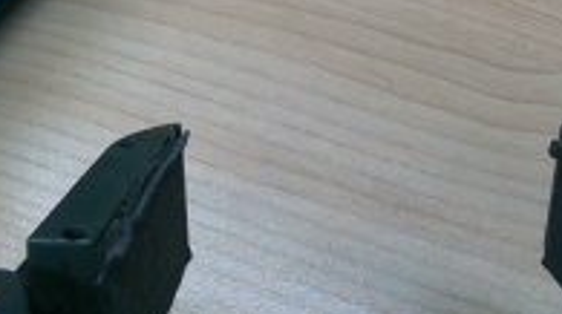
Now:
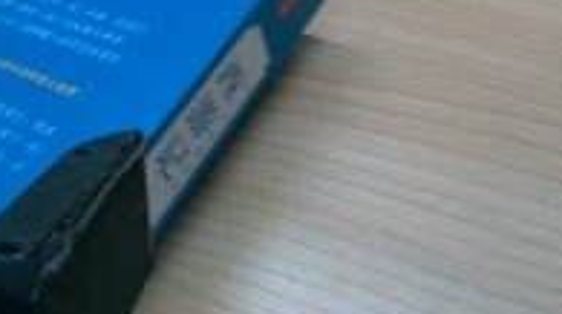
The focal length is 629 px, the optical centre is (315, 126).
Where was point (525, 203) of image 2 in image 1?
[295, 91]
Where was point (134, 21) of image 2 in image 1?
out of view
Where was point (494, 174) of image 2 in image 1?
[269, 64]
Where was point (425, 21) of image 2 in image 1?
out of view
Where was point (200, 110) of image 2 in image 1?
out of view
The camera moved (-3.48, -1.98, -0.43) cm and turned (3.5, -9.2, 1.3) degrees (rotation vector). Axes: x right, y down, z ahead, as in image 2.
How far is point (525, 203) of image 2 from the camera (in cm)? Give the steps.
Match in image 1: (295, 91)
Lens distortion: small
With the camera's turn undone = (295, 91) rotated by (-3.5, 9.2, -1.3) degrees = (396, 129)
Disparity in x = 396 - 525 = -129 px
Pixels from centre = 396 - 315 = 81 px
Depth = (focal length * move right - pixels from centre * move ahead) / disparity = (629 * (-3.48) - 81 * (-0.43)) / (-129) = (-2188.92 - (-34.83)) / (-129) = -2154.09 / (-129) = 16.7 cm
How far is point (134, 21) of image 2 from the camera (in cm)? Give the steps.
Match in image 1: out of view, so can't triangulate
Depth by eye ~ 16.8 cm
